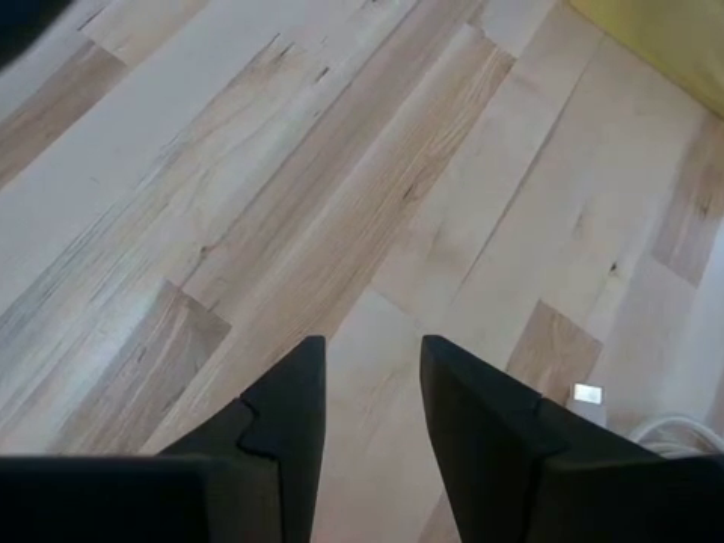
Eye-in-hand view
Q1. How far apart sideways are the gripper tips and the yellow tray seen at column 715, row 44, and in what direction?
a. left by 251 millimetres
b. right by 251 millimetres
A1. b.

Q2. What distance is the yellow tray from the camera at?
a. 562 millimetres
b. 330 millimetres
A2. b.

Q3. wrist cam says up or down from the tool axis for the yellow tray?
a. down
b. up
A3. b.

